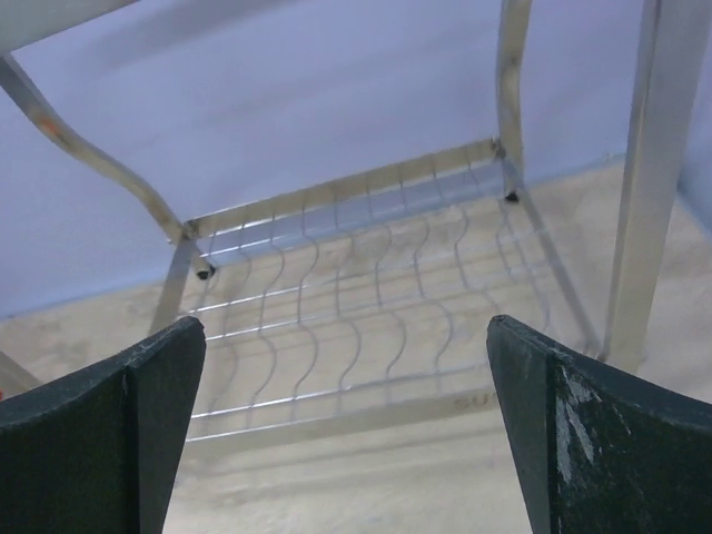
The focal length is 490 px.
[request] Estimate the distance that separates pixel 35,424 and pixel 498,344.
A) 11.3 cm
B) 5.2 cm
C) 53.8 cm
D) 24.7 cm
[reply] A)
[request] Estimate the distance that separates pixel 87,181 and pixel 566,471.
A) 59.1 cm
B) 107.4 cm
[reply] A)
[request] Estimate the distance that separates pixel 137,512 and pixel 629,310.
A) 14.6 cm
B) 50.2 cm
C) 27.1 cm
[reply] C)
